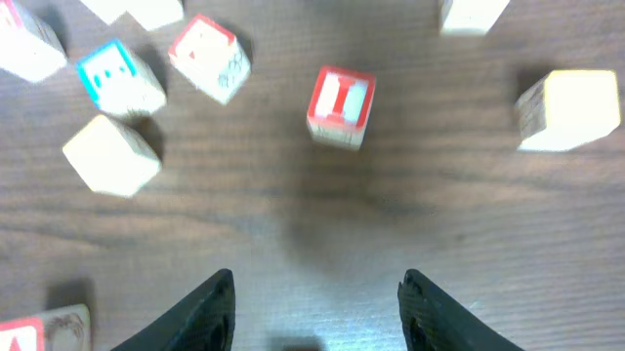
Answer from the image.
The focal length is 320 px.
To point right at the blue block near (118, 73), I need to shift 11 centimetres to the left and 5 centimetres up.
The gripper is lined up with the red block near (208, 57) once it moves 6 centimetres to the left and 5 centimetres up.
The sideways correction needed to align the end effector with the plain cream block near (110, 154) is 11 centimetres to the left.
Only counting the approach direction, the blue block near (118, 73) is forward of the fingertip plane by 12 centimetres.
